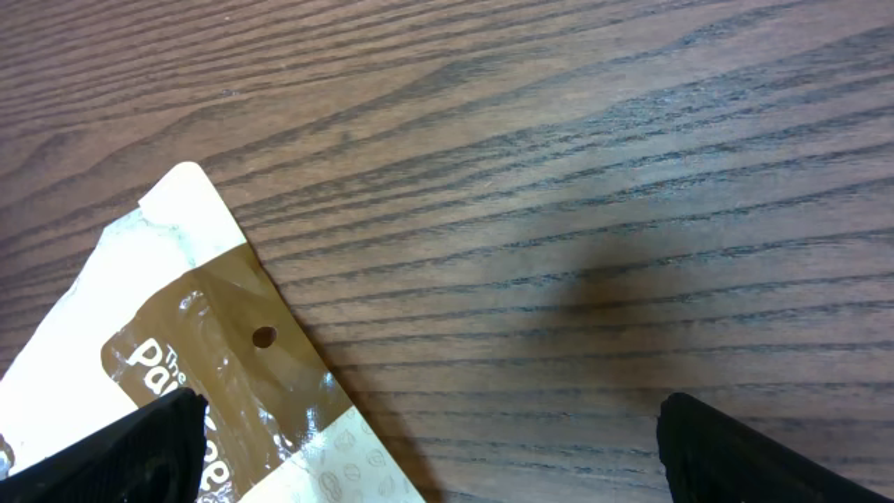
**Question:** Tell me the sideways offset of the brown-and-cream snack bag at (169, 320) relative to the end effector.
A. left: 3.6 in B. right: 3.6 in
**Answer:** A

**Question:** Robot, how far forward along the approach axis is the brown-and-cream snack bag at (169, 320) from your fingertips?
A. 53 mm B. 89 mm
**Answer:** A

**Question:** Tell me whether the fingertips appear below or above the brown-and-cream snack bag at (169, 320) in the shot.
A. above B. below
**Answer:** B

